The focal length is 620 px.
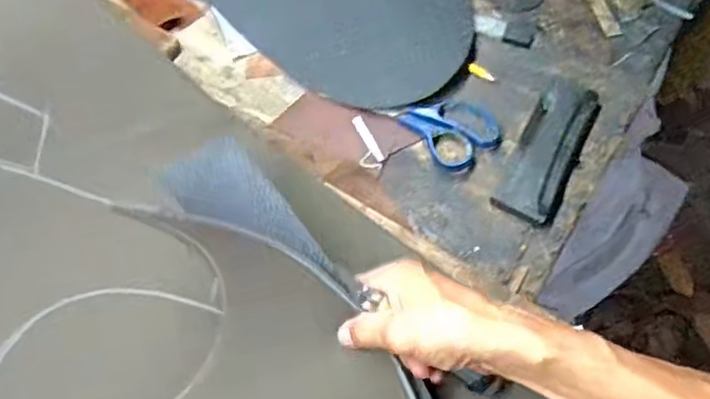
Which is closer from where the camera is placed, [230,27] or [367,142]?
[367,142]

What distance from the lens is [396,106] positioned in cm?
60.4

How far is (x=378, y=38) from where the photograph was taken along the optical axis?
63.8 centimetres

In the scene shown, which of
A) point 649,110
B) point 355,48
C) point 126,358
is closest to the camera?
point 126,358

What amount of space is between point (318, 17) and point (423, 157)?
200 millimetres

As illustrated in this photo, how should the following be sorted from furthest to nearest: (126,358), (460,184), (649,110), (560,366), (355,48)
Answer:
1. (649,110)
2. (355,48)
3. (460,184)
4. (126,358)
5. (560,366)

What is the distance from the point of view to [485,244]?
544mm

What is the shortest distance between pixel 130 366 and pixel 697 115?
152.8 centimetres

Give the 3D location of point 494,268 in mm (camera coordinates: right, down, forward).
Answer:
(122, 61, 535)

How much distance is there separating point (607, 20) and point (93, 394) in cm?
60.9

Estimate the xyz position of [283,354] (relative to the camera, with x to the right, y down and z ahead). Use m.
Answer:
(-0.062, 0.135, 0.539)

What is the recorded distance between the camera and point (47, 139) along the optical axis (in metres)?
0.515

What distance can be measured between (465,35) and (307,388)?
1.226 feet

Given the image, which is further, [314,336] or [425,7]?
[425,7]

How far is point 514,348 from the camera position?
0.372 m

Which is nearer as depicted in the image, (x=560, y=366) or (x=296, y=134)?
(x=560, y=366)

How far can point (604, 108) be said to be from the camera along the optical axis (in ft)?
1.943

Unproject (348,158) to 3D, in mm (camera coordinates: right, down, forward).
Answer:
(-6, -39, 586)

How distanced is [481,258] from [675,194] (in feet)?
3.282

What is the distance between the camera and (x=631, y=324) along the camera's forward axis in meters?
1.329

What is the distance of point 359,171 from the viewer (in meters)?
0.579

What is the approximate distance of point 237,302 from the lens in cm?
54.0

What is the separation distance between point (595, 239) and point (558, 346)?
1024mm
